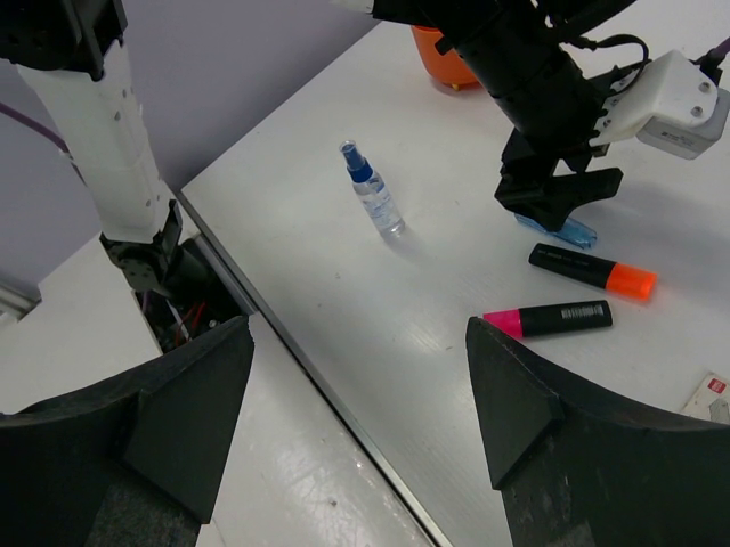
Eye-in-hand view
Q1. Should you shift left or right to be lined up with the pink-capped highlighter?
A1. Right.

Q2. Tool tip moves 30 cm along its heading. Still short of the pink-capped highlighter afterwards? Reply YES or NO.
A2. NO

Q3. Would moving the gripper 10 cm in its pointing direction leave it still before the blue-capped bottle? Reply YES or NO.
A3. YES

